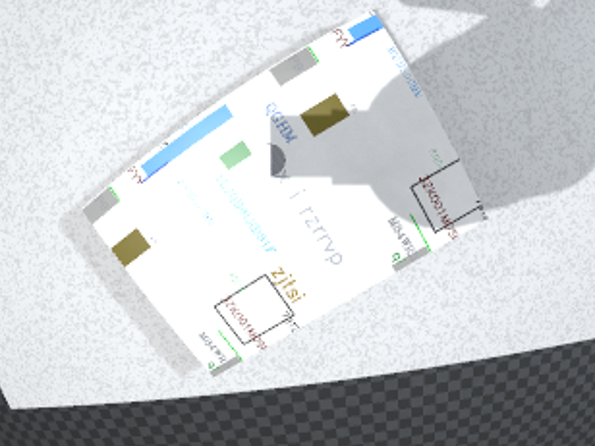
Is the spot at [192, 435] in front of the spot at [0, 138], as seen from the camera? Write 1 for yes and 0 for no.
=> 0
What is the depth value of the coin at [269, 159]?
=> 0.281 metres
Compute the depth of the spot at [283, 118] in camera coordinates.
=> 0.277 metres
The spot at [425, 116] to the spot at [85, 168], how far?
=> 0.240 metres
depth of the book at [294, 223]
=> 0.293 metres
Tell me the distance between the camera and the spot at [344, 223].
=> 0.293 metres
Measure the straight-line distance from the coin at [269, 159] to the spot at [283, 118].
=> 0.027 metres
